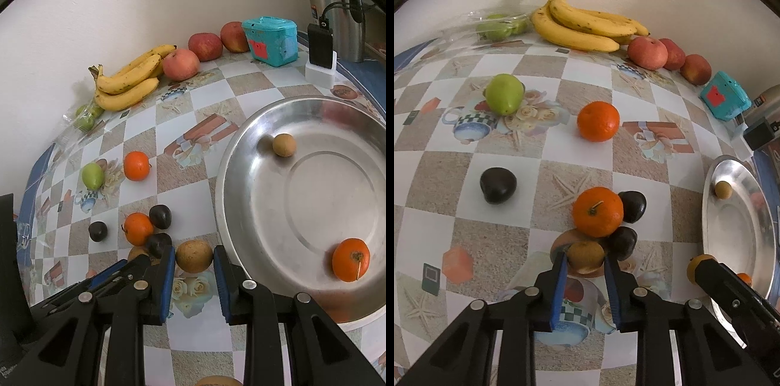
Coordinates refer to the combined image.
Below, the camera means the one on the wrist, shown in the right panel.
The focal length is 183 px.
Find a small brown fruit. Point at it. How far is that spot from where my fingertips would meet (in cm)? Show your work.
Where the fingertips would meet: at (583, 256), depth: about 13.1 cm
Small brown fruit: at (585, 254), depth: about 12.3 cm
Ahead = object depth - fingertip depth = 12.3 - 13.1 = -0.8 cm
Right of the fingertips: about 0.2 cm
Down from the fingertips: about -0.4 cm
Total distance = sqrt(ahead^2 + right^2 + down^2) = sqrt((-0.8)^2 + 0.2^2 + (-0.4)^2) = 0.9 cm
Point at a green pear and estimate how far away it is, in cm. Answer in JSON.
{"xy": [504, 93], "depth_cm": 13.1}
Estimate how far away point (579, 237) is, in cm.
14.4
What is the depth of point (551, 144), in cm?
16.0
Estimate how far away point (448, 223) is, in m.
0.121
